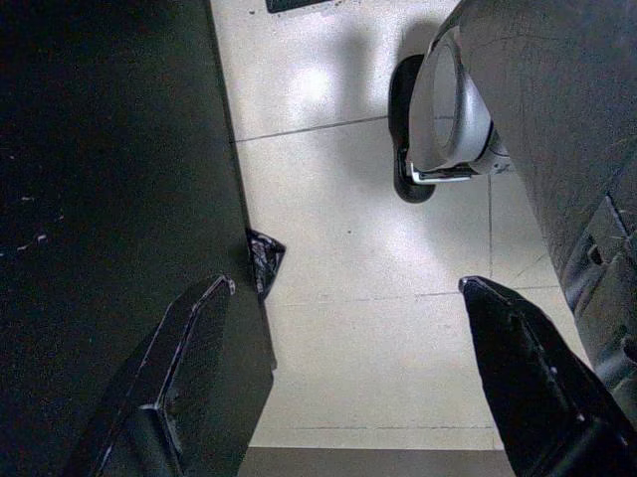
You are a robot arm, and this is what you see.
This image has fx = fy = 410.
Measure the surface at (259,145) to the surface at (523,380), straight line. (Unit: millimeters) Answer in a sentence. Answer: I'd say 572 mm.
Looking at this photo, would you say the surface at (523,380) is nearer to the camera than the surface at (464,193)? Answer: Yes.
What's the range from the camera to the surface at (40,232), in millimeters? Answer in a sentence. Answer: Its depth is about 277 mm.
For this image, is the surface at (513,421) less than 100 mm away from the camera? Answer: Yes.
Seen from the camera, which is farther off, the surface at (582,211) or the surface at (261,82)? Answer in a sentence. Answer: The surface at (261,82) lies farther out.
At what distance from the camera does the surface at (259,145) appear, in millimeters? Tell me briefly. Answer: Roughly 611 mm.
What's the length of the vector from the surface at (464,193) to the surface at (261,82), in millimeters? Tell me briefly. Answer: 333 mm
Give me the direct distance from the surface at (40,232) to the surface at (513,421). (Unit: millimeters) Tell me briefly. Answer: Somewhere around 306 mm.
